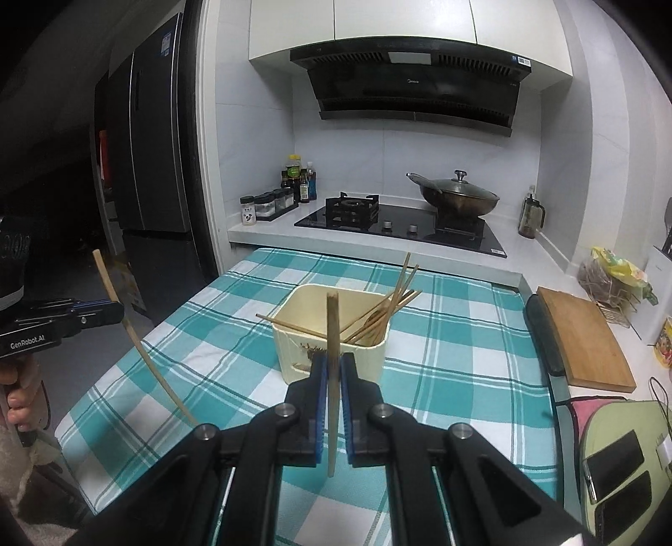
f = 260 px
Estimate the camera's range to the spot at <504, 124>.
744 mm
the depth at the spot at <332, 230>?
871 mm
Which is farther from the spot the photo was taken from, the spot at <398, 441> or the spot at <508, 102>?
The spot at <508, 102>
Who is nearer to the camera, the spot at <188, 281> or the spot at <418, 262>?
The spot at <418, 262>
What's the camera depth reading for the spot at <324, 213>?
1026 mm
